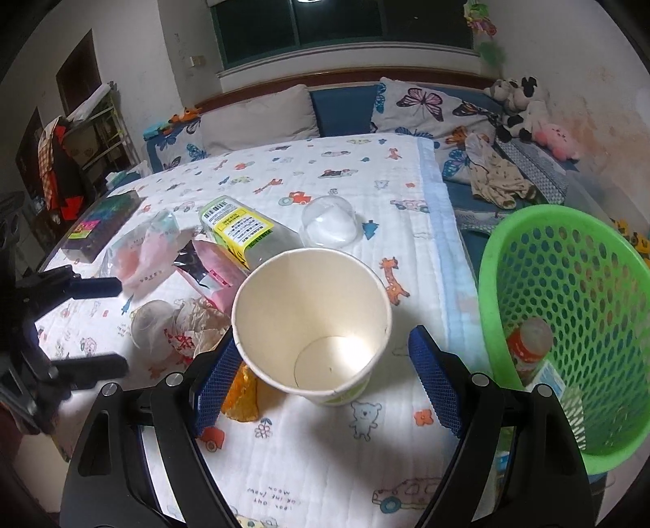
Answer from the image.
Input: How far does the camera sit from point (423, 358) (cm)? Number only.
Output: 9.4
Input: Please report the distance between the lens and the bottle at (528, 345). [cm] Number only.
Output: 21.4
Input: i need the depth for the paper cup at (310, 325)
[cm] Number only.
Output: 14.3
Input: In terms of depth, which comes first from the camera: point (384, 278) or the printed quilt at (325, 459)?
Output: printed quilt at (325, 459)
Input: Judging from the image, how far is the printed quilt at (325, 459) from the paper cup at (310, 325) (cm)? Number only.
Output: 8.8
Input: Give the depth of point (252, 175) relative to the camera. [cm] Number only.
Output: 41.8
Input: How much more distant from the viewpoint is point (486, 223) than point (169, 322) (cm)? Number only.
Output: 49.4
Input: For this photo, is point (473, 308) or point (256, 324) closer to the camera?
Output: point (256, 324)
